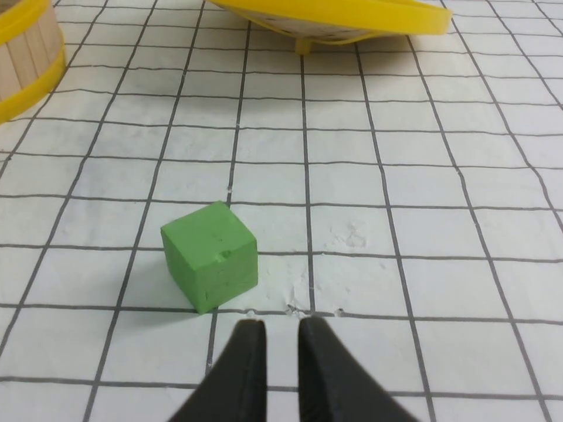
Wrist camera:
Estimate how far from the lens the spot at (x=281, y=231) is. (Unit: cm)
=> ~30.7 centimeters
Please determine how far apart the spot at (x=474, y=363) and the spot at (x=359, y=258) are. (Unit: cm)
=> ~7.8 centimeters
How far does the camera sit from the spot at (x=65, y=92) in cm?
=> ~41.9 centimeters
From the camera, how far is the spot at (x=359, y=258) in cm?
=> ~29.2 centimeters
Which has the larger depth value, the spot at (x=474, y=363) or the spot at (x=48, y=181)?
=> The spot at (x=48, y=181)
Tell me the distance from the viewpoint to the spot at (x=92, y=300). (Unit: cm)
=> ~26.9 centimeters
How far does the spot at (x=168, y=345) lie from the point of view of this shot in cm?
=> ~25.0 centimeters
